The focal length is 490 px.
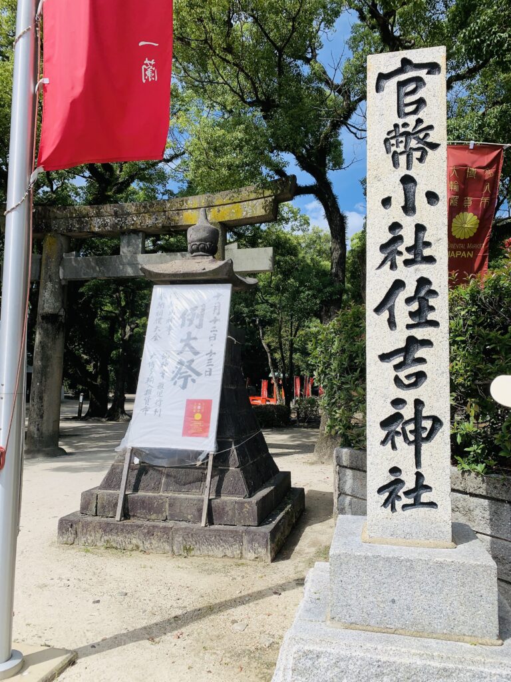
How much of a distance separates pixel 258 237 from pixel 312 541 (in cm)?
1123

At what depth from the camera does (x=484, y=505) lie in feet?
11.9

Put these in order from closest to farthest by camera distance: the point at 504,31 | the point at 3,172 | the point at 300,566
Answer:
the point at 300,566 < the point at 504,31 < the point at 3,172

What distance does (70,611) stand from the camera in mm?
3533

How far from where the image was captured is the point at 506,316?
3961 mm

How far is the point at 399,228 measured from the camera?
2.84 m

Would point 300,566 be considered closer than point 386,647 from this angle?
No

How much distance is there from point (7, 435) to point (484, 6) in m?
7.57

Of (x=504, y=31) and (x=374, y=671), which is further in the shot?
(x=504, y=31)

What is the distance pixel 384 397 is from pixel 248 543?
243 cm

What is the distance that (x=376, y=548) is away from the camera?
2523 mm

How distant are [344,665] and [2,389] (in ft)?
7.22

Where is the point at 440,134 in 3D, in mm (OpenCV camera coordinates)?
(1084, -1205, 2850)

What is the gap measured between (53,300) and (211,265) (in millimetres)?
6361

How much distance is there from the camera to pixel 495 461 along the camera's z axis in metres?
3.66

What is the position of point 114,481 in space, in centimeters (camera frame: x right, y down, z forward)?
(-148, 147, 511)

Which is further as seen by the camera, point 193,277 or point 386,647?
point 193,277

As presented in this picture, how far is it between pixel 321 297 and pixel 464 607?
888 centimetres

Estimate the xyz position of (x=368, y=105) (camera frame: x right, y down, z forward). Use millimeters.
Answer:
(681, -1413, 2926)

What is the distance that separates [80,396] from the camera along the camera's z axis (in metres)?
20.5

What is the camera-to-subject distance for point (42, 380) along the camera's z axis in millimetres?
10516

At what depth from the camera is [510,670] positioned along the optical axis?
82.6 inches

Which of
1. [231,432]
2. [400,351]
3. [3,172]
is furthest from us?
[3,172]
